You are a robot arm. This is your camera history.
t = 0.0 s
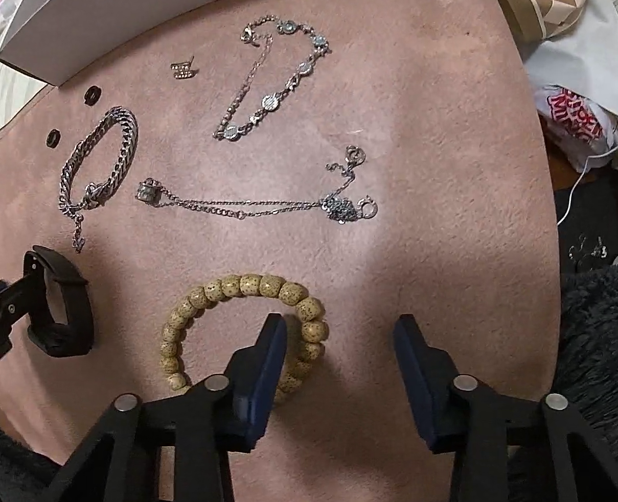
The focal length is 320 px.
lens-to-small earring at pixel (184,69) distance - 14.2cm
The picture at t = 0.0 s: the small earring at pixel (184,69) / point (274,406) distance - 17.8cm
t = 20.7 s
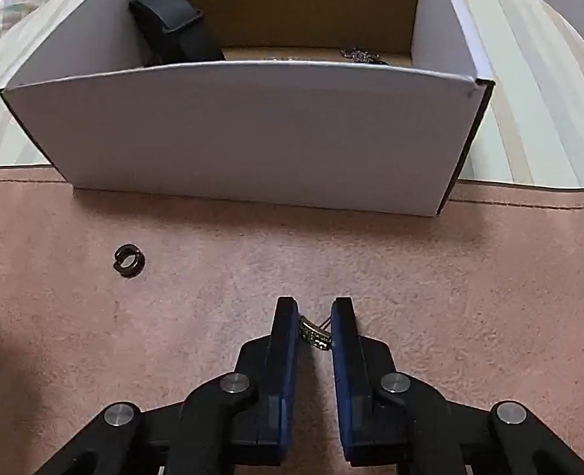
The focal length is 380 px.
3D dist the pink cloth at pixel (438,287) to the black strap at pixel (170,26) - 17.2cm
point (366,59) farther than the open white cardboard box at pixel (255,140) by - 7.6cm
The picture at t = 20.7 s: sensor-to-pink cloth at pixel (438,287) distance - 13.4cm
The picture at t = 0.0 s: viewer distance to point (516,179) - 11.7cm
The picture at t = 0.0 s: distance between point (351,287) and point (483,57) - 13.1cm
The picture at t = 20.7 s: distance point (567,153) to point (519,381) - 12.5cm
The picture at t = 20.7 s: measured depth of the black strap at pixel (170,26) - 16.0cm
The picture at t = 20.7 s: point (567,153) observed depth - 15.8cm
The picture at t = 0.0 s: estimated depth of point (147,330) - 14.5cm
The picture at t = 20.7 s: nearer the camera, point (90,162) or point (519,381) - Point (519,381)
